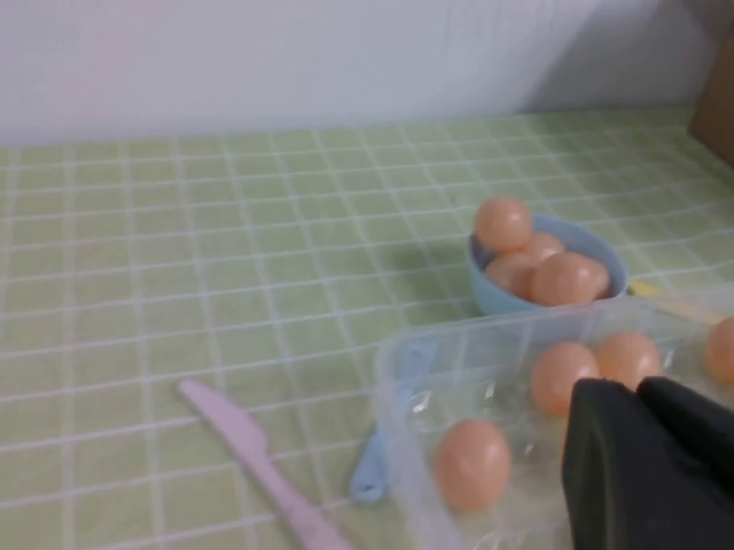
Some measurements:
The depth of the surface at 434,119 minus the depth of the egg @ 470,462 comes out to 42.8 cm.
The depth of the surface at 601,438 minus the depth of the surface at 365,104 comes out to -69.6 cm.
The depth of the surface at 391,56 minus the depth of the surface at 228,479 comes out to 33.3 cm.
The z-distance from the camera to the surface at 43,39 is 65.8 cm.
